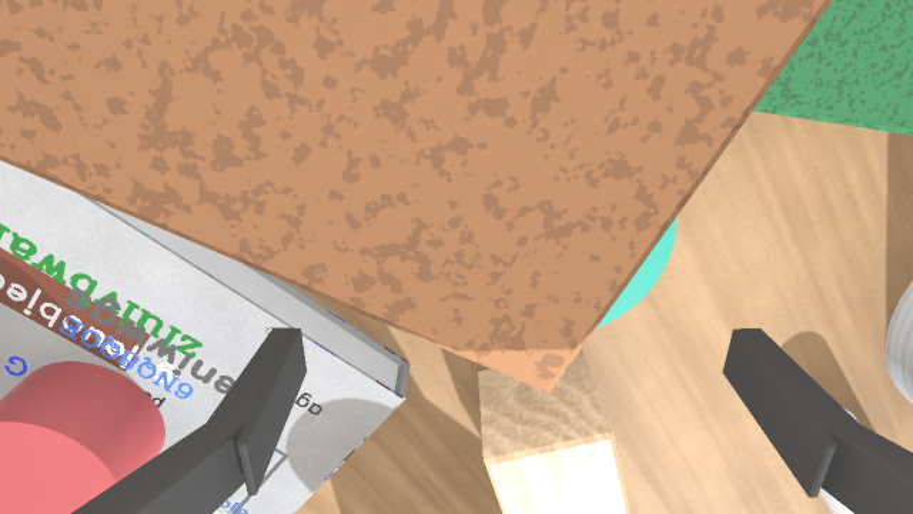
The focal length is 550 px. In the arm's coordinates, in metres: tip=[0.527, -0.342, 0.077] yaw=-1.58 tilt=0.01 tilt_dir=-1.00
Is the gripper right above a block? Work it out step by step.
Block: pixel (549, 446)
Going straight down, the gripper lands at: (505, 292)
Error right in the picture ≈ 0.009 m
Error up in the picture ≈ -0.031 m
Picture right, in the arm's axes = (cos(yaw), sin(yaw)) = (cos(-1.58), sin(-1.58)) = (-0.009, -1.000)
Picture up, in the arm's axes = (-sin(yaw), cos(yaw)) = (1.000, -0.009)
Move = error right × picture right + error up × picture up = 0.009 × (-0.009, -1.000) + (-0.031) × (1.000, -0.009) = (-0.031, -0.009) m
Target = tip + move = (0.527, -0.342) + (-0.031, -0.009) = (0.496, -0.351) m
Distance to move = √((-0.031)² + (-0.009)²) = 0.032 m
Lined up (within 0.02 m)? 0.032 ≥ 0.02, so no
